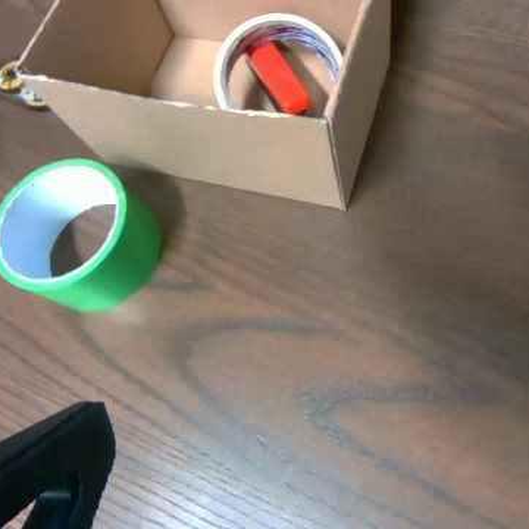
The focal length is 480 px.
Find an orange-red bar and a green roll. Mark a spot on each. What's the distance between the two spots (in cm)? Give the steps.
Orange-red bar: pixel (282, 83), depth ≈ 32.3 cm
Green roll: pixel (69, 185), depth ≈ 32.0 cm
Difference in the image plane ≈ 16.0 cm
Depth difference = 32.3 - 32.0 = 0.3 cm
Distance = sqrt(difference in the image plane^2 + depth difference^2) = sqrt(16.0^2 + 0.3^2) = 16.0 cm
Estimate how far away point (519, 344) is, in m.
0.283
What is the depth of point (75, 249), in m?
0.338
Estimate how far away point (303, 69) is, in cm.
36.9
